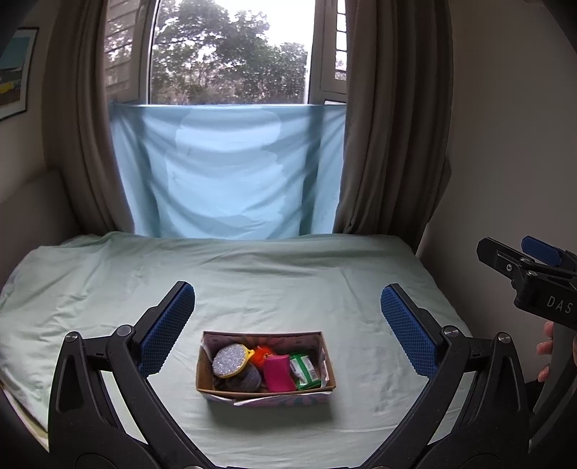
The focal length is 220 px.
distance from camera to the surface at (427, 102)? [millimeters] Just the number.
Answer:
742
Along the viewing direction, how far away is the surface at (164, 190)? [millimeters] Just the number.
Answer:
1103
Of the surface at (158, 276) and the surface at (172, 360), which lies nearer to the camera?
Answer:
surface at (172, 360)
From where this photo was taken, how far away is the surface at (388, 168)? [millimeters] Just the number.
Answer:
974
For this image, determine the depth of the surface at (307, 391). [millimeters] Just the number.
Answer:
409
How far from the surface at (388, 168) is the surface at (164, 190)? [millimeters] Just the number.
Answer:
1200
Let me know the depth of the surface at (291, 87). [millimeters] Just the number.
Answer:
1003
